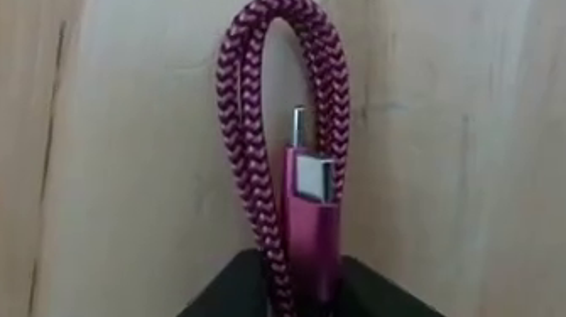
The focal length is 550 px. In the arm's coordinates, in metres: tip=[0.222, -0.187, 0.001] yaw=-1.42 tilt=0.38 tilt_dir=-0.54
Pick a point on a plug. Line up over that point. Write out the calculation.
Plug: pixel (310, 218)
Spot straight below the gripper: (302, 277)
Offset right in the image ≈ -0.005 m
Offset up in the image ≈ 0.014 m
Image right, in the arm's axes = (cos(yaw), sin(yaw)) = (cos(-1.42), sin(-1.42)) = (0.150, -0.989)
Image up, in the arm's axes = (-sin(yaw), cos(yaw)) = (0.989, 0.150)
Move = offset right × image right + offset up × image up = -0.005 × (0.150, -0.989) + 0.014 × (0.989, 0.150) = (0.013, 0.007) m
Target = tip + move = (0.222, -0.187) + (0.013, 0.007) = (0.235, -0.180) m
Length of the move = √(0.013² + 0.007²) = 0.015 m
Lined up before moving (within 0.02 m)? 0.015 < 0.02, so yes
